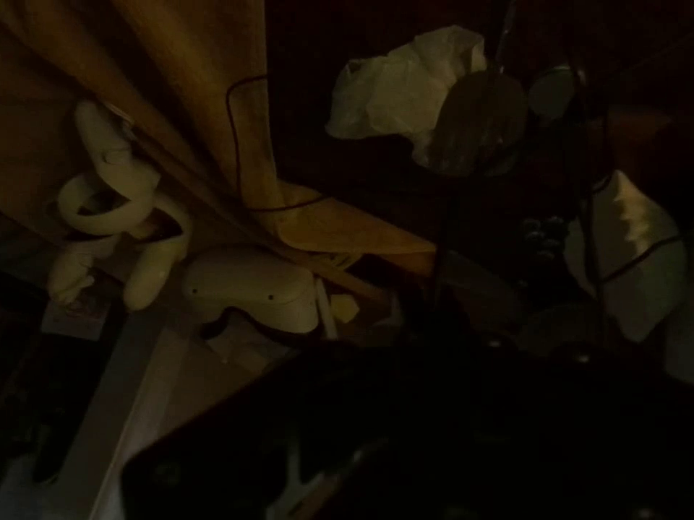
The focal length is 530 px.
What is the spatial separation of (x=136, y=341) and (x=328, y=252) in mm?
1332

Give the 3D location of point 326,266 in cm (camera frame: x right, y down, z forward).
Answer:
(-2.5, 0.8, 62.1)

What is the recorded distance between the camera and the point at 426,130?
0.441m

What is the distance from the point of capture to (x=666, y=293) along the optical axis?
17.97 inches

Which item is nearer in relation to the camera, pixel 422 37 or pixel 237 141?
pixel 422 37

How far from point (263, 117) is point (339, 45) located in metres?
0.097

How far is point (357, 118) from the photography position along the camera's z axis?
0.441 metres

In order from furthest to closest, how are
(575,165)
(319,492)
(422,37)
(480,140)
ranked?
(575,165), (480,140), (422,37), (319,492)

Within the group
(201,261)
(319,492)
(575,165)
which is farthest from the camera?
(201,261)

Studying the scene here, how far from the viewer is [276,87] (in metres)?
0.456

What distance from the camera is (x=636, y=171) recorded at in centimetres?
46.8

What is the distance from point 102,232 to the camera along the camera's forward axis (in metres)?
0.544

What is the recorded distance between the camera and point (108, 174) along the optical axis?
515 millimetres

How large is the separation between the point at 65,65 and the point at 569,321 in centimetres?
56.8

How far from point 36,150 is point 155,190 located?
5.27 inches

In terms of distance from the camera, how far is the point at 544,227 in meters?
0.543

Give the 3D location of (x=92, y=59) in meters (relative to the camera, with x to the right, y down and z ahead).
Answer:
(-0.215, -0.169, 0.438)

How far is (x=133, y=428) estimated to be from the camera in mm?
1555

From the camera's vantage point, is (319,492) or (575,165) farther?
(575,165)

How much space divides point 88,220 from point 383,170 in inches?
11.93

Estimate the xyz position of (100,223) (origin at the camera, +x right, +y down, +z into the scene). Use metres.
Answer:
(-0.253, -0.038, 0.534)

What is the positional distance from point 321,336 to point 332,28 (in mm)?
385

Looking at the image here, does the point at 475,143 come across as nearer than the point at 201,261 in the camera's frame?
Yes
